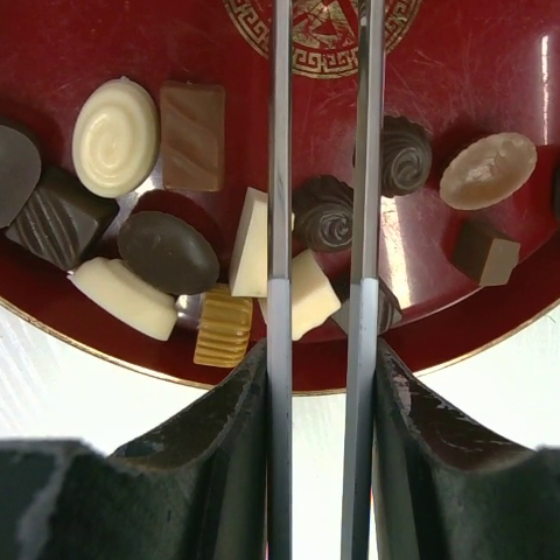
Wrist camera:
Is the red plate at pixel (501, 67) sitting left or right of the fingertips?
Right.
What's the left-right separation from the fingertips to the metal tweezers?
0.8 cm to the right.
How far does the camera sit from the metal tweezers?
About 11.2 cm.
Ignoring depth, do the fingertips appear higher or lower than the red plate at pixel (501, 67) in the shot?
Lower.
